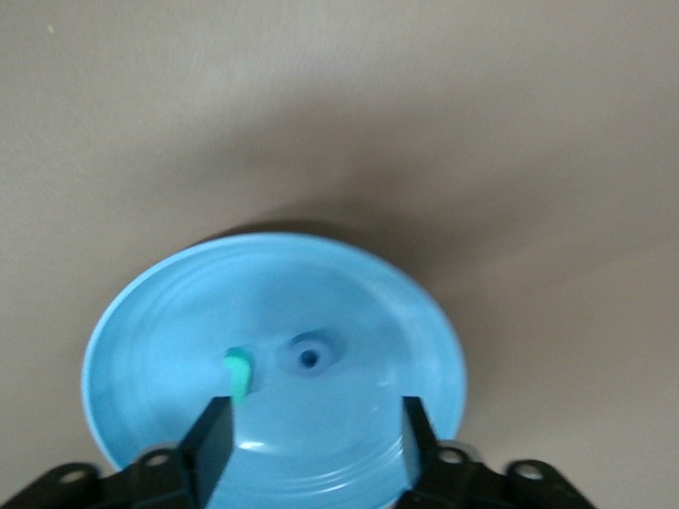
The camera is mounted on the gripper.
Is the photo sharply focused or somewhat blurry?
Somewhat blurry
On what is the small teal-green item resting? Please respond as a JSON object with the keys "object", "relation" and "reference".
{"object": "small teal-green item", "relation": "on", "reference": "round blue plate"}
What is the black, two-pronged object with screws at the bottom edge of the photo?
A gripper
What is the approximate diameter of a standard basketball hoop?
About 46 cm (18 inches)
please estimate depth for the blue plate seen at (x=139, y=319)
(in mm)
Around 204 mm.
